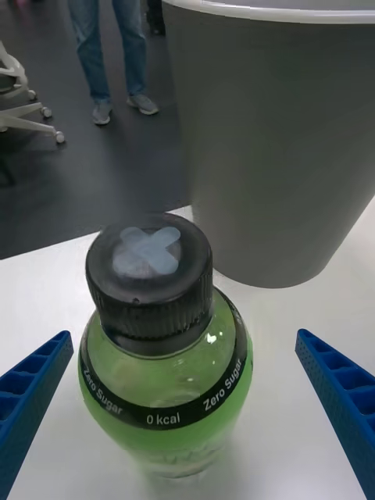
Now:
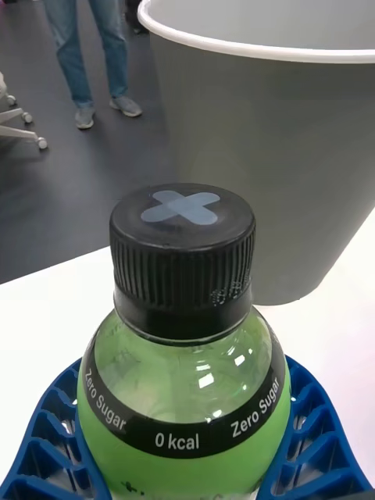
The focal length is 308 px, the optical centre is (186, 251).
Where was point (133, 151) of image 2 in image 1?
[148, 148]
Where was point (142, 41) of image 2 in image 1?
[162, 41]
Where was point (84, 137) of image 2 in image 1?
[101, 132]
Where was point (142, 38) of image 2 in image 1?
[162, 39]
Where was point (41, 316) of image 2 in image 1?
[50, 288]
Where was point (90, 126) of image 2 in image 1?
[106, 123]
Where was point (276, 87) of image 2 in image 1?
[280, 51]
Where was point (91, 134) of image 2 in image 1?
[108, 130]
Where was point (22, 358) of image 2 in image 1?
[29, 326]
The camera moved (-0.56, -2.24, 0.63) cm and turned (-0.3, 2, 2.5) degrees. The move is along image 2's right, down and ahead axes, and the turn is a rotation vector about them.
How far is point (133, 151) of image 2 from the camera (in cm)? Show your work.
Same point in image 1: (148, 148)
Lens distortion: small
With the camera's turn undone = (148, 148) rotated by (0.3, -2, -2.5) degrees = (132, 148)
Parallax in y = 148 - 151 = -3 px, too small to triangulate
Depth by eye ≈ 186.2 cm
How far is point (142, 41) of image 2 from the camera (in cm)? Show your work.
Same point in image 1: (162, 41)
Lens distortion: small
With the camera's turn undone = (162, 41) rotated by (0.3, -2, -2.5) degrees = (142, 39)
Parallax in y = 39 - 41 = -2 px, too small to triangulate
Depth by eye ≈ 321.4 cm
